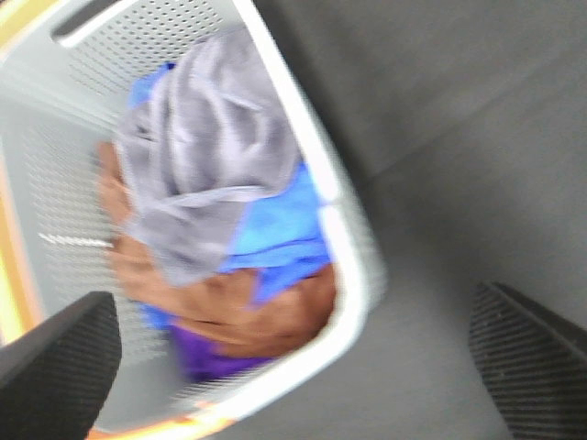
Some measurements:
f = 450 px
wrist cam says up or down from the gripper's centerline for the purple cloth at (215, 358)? Down
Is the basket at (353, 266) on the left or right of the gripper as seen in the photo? Right
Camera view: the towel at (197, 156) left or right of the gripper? Left
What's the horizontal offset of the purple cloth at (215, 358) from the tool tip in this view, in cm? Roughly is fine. 7 centimeters to the left
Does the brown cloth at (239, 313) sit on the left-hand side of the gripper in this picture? Yep
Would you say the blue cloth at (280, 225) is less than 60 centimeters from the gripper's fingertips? Yep
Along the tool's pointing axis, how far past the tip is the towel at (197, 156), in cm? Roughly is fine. 34 centimeters
